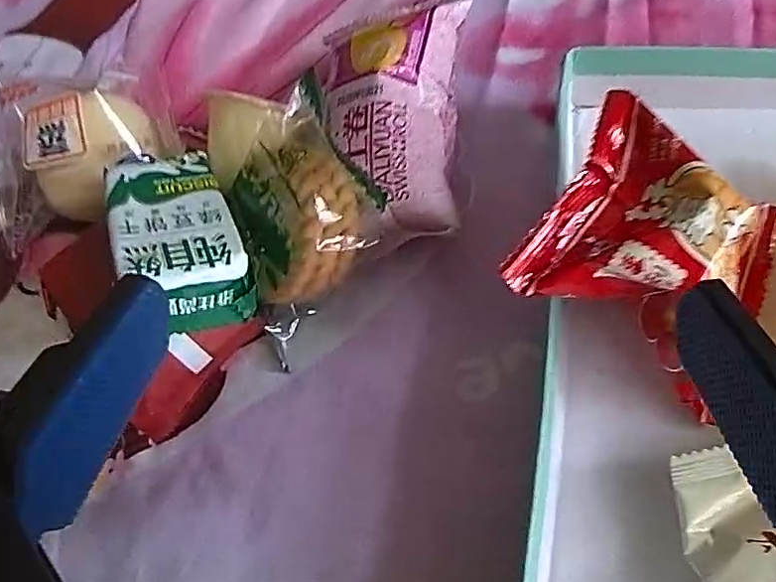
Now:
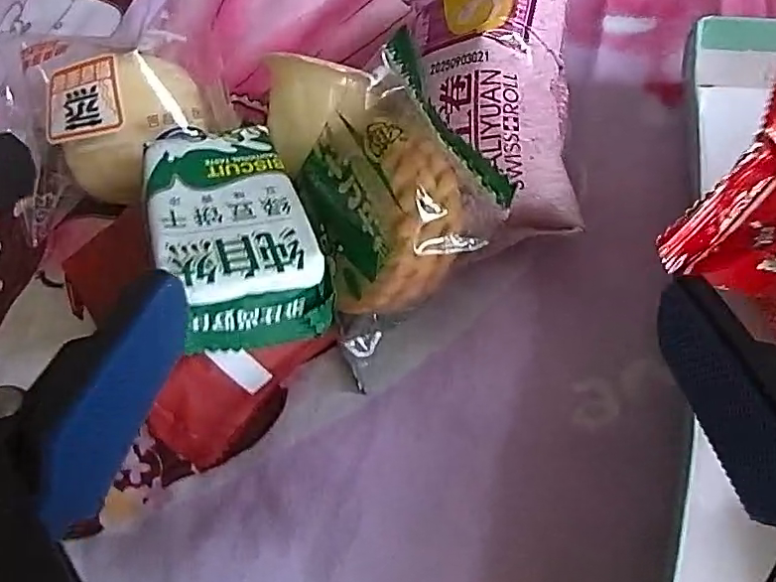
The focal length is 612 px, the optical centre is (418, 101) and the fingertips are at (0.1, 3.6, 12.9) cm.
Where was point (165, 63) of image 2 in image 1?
[121, 99]
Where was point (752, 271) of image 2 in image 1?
[591, 279]
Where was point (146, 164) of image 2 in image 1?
[106, 185]
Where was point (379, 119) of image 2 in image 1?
[289, 144]
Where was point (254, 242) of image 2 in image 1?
[192, 244]
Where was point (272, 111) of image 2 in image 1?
[210, 139]
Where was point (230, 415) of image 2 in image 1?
[180, 393]
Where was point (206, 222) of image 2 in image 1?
[154, 229]
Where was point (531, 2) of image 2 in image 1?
[422, 42]
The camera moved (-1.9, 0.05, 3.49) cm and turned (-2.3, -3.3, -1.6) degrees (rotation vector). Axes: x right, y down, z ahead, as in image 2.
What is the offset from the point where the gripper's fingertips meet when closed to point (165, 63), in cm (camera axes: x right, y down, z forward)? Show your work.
In image 1: (121, 99)
Lens distortion: too large to triangulate
Depth ≈ 19.2 cm
Right of the camera ≈ -8.5 cm
Down from the camera ≈ -1.3 cm
From the fingertips = (right, down, depth) − fingertips = (-8.5, -1.3, 19.2) − (0.1, 3.6, 12.9) = (-8.6, -4.9, 6.3) cm
Would the fingertips close on that exact spot? no
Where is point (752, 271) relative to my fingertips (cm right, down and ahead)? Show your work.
In image 1: (591, 279)
Lens distortion: too large to triangulate
Depth ≈ 11.1 cm
Right of the camera ≈ 7.0 cm
Down from the camera ≈ 3.6 cm
From the fingertips = (right, down, depth) − fingertips = (7.0, 3.6, 11.1) − (0.1, 3.6, 12.9) = (6.9, 0.0, -1.8) cm
Would the fingertips close on that exact spot? no
